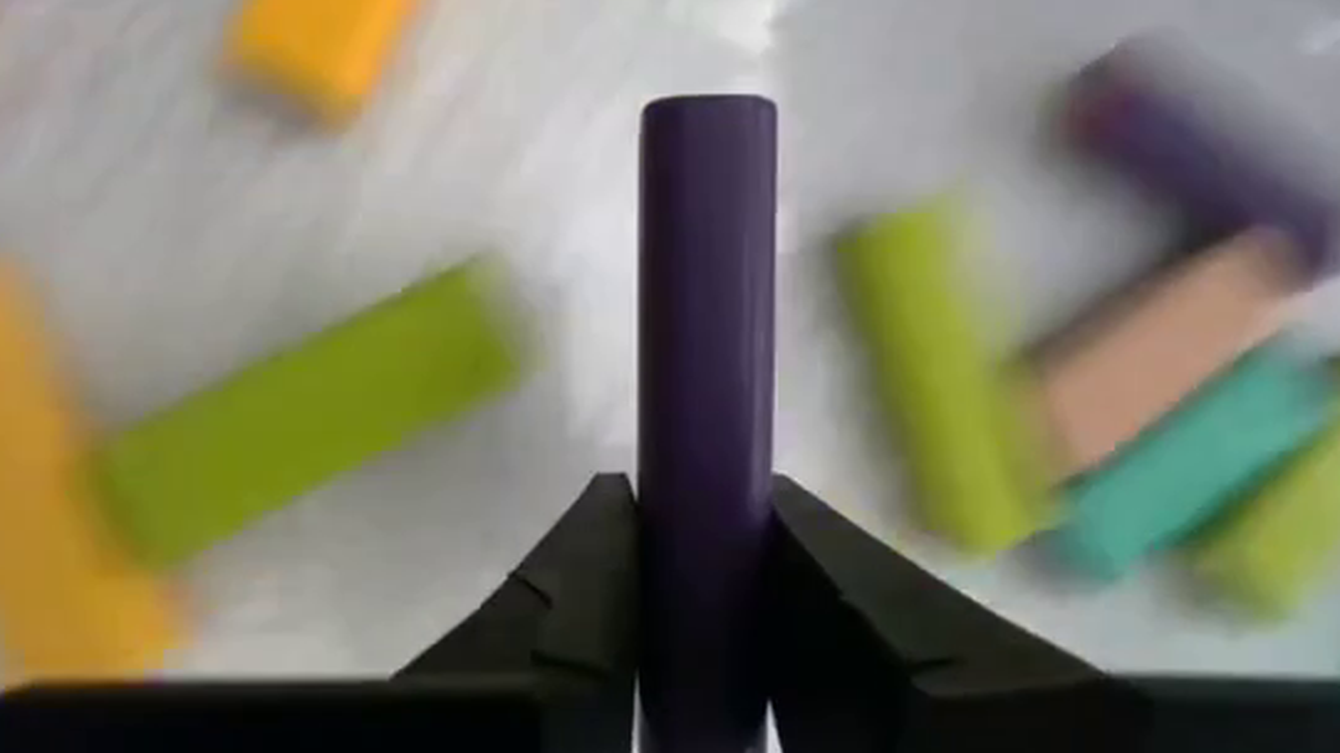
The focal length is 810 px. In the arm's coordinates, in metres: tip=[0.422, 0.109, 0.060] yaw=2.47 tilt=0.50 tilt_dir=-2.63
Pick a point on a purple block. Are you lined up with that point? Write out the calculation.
Purple block: pixel (704, 335)
Where the gripper would land: (675, 523)
Offset right in the picture ~ -0.005 m, ignoring height (the point only appears right of the landing spot because of the viewpoint)
Offset up in the picture ~ 0.021 m
Picture right, in the arm's axes = (cos(yaw), sin(yaw)) = (cos(2.47), sin(2.47)) = (-0.783, 0.622)
Picture up, in the arm's axes = (-sin(yaw), cos(yaw)) = (-0.622, -0.783)
Move = offset right * picture right + offset up * picture up = -0.005 * (-0.783, 0.622) + 0.021 * (-0.622, -0.783) = (-0.009, -0.020) m
New position = tip + move = (0.422, 0.109) + (-0.009, -0.020) = (0.413, 0.089) m
Length of the move = sqrt((-0.009)**2 + (-0.020)**2) = 0.022 m
Lined up (within 0.02 m)? 0.022 >= 0.02, so no
